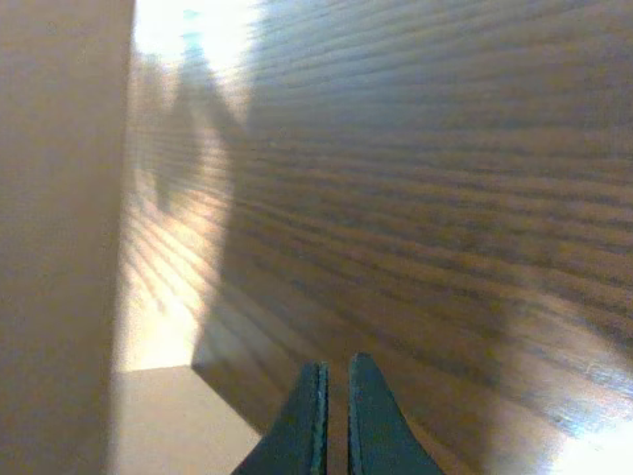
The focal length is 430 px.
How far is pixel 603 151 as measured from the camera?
10.6 centimetres

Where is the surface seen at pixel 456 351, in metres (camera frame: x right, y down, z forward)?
(0.044, 0.035, 0.132)

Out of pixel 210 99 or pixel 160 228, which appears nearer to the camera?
pixel 210 99

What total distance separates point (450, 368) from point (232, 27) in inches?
9.15

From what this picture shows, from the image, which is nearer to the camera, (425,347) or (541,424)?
(541,424)

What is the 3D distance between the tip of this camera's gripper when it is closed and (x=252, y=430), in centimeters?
13.7

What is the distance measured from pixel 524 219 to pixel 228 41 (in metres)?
0.22

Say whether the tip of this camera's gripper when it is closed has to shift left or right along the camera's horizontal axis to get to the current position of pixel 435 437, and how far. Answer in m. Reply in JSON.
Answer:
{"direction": "right", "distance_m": 0.036}

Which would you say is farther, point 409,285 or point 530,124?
point 409,285

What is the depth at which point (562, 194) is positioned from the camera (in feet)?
0.37

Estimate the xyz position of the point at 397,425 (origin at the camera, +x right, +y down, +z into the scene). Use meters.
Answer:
(0.012, 0.028, 0.062)

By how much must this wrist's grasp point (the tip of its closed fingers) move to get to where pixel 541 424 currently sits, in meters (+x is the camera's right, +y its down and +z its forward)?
(0.058, 0.015, 0.017)

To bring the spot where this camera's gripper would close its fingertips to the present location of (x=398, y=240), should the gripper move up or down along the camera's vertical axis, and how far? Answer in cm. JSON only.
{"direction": "up", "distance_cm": 3.3}

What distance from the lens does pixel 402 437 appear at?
0.196ft

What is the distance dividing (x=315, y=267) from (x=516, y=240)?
8.8cm

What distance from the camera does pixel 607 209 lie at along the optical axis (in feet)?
0.34

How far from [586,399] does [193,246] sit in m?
0.23

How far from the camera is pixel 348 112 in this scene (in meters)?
0.18

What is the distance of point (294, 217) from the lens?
0.659 ft

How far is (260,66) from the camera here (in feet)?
0.77

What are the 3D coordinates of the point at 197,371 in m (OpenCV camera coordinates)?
(-0.073, 0.082, 0.264)

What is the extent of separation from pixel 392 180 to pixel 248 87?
0.408 ft

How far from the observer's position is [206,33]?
291 mm

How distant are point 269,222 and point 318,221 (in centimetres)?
3.8

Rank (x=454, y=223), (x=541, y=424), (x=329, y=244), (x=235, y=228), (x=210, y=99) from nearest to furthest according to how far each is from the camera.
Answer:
1. (x=541, y=424)
2. (x=454, y=223)
3. (x=329, y=244)
4. (x=235, y=228)
5. (x=210, y=99)

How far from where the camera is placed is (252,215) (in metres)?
0.23

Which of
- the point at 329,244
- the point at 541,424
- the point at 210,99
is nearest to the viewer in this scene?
the point at 541,424
